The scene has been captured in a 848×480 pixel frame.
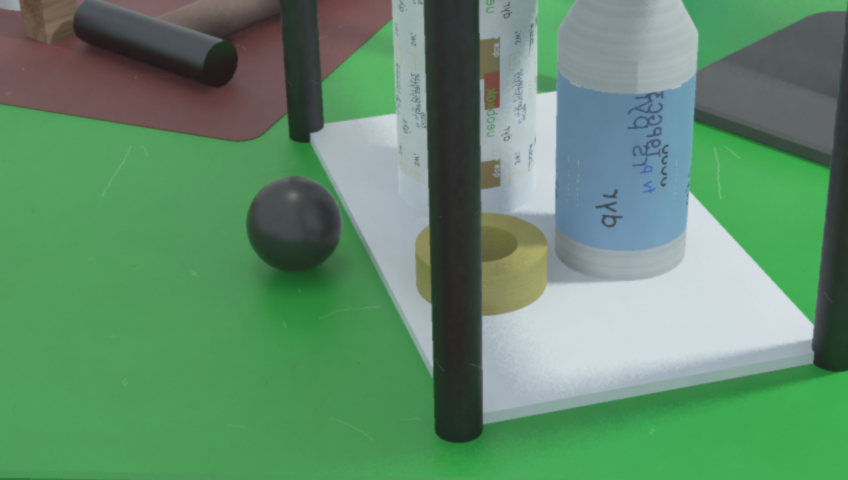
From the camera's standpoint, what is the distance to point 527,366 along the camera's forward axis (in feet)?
2.191

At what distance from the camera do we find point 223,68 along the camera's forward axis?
926mm

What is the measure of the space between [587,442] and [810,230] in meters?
0.199

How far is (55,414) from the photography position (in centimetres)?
65.5

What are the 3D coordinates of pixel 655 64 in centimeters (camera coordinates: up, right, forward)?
(7.1, 9.4, 67.6)

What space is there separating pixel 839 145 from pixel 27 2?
54.3cm

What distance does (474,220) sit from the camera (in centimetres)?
58.9

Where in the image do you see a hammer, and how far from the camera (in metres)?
(174,35), 0.930 metres

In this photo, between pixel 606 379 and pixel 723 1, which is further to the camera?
pixel 723 1

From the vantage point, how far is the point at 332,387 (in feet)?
2.189

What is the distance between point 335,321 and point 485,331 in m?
0.066

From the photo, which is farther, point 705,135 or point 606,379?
point 705,135

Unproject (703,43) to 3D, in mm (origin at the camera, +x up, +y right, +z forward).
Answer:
(114, 162, 969)

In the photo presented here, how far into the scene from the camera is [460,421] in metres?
0.627

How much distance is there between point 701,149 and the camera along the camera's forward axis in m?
0.847

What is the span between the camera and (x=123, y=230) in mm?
787

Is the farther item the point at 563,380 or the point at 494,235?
the point at 494,235

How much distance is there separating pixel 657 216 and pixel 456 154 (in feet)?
0.543
